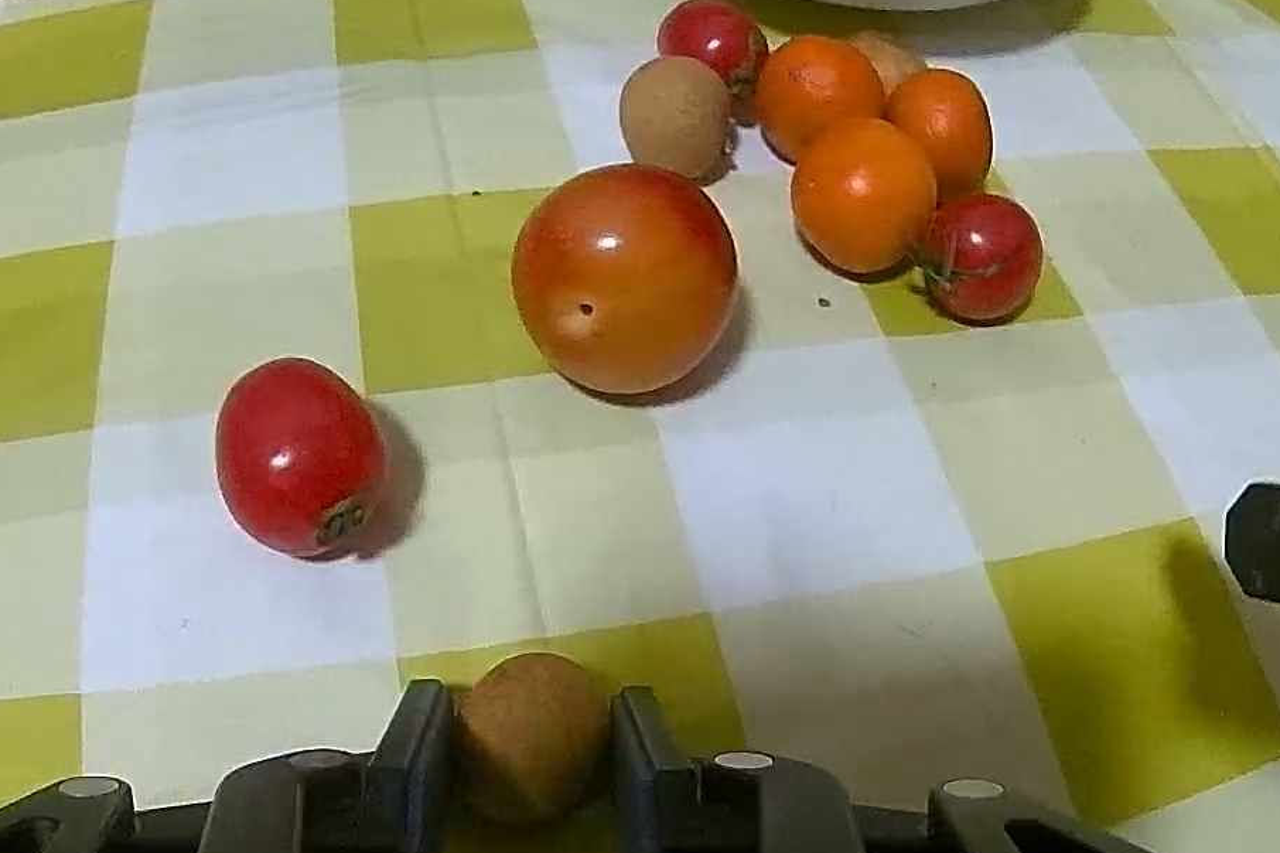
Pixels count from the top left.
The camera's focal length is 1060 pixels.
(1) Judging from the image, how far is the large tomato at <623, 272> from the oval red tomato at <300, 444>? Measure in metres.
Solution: 0.065
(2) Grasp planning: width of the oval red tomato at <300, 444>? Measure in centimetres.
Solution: 3.0
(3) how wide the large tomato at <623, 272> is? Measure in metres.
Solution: 0.043
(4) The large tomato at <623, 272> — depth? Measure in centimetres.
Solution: 18.7
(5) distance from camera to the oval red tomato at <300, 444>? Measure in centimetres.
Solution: 17.3
